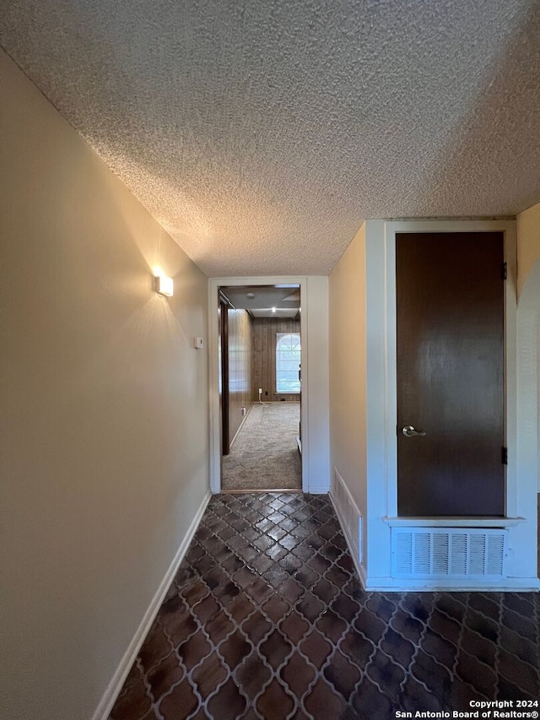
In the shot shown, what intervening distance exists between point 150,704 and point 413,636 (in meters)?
1.26

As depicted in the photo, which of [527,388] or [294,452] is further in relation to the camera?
[294,452]

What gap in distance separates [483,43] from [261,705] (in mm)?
2329

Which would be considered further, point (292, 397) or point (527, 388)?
point (292, 397)

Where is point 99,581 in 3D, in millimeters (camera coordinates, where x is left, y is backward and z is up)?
(669, -1125, -870)

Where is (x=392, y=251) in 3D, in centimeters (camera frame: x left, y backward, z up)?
(-74, -172, 65)

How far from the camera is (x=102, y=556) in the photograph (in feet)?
3.75

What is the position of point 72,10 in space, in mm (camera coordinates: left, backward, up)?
(445, -644, 786)

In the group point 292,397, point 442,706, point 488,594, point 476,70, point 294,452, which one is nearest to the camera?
point 476,70

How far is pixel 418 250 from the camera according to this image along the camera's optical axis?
172cm

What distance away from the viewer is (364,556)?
181cm

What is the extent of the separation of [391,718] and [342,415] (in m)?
1.62

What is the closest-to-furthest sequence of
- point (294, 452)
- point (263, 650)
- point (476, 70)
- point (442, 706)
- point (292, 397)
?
point (476, 70) → point (442, 706) → point (263, 650) → point (294, 452) → point (292, 397)

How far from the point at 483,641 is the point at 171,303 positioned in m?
2.54

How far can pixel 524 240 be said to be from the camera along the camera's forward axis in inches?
64.6

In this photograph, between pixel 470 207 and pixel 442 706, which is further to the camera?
pixel 470 207

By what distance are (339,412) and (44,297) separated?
2223 mm

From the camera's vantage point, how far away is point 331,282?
290cm

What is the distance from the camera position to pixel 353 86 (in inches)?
32.6

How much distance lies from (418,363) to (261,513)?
1896mm

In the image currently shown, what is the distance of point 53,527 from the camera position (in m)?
0.90

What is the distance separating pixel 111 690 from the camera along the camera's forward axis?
1163 mm

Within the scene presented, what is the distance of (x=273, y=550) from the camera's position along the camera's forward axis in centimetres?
208
